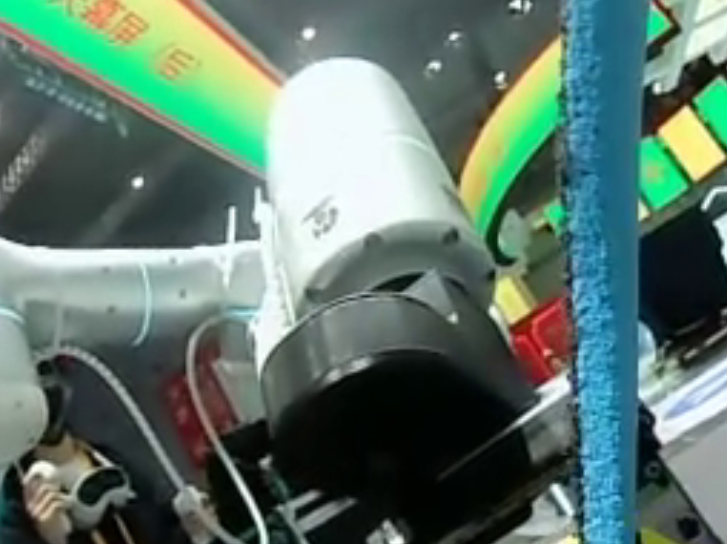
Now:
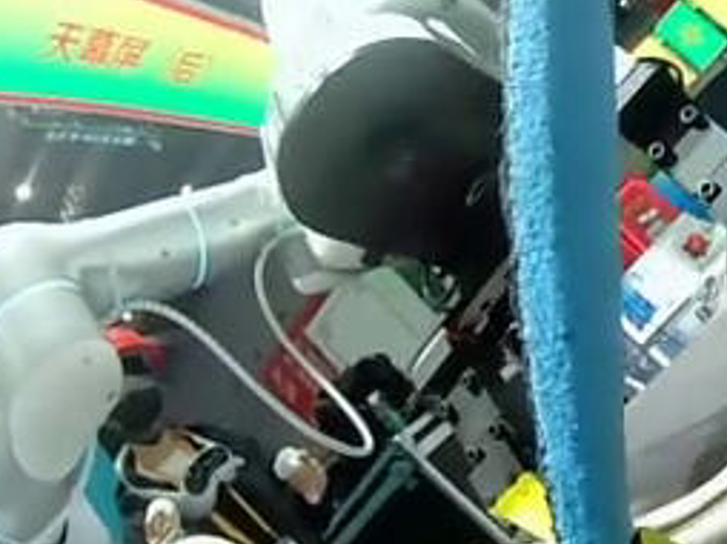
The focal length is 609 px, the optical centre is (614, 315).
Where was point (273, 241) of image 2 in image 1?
[213, 319]
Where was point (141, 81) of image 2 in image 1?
[129, 62]
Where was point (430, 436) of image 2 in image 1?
[314, 514]
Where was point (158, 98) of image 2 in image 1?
[139, 85]
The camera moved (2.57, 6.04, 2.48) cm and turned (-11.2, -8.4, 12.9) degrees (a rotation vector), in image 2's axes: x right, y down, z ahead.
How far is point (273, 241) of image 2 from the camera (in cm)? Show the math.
In image 1: (213, 319)
Lens distortion: too large to triangulate
Depth by eye ≈ 61.8 cm
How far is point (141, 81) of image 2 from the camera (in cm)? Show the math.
In image 1: (129, 62)
Lens distortion: too large to triangulate
Depth by eye ≈ 418.2 cm
